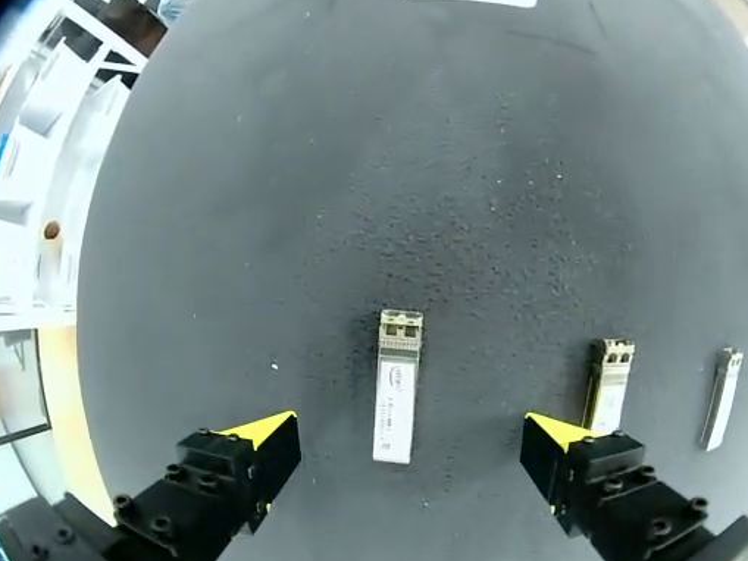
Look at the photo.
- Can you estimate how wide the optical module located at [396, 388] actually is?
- Measured across, the optical module located at [396, 388] comes to 0.014 m.
